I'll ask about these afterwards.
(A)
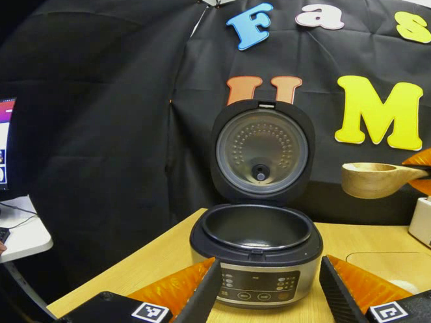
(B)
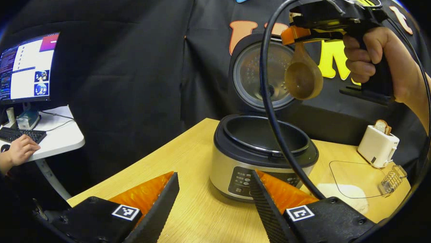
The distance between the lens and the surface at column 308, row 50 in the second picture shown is 53.8cm.
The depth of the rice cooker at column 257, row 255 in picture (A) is 24.1cm.
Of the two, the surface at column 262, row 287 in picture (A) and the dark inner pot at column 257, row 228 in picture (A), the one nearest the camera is the surface at column 262, row 287 in picture (A).
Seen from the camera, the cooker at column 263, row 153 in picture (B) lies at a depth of 23.3cm.
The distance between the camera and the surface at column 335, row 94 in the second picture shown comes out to 52.5cm.
